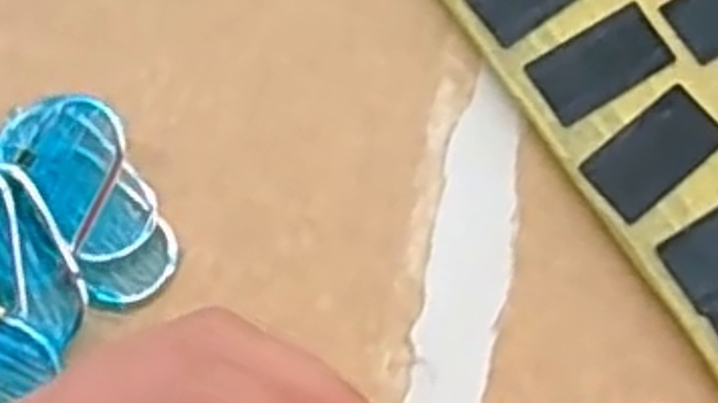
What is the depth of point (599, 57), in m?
0.36
